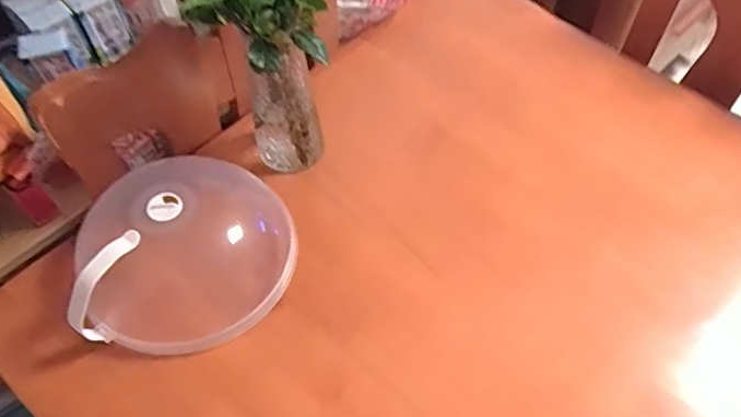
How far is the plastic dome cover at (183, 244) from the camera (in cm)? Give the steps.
Endpoints: (74, 251), (298, 251)
True size ≈ 25.1 cm
Size in the image = 298 - 74 = 224 px
Focal length ≈ 610 px
Distance from the camera = focal length * true size / size in the image = 610 * 25.1 / 224 = 68.4 cm
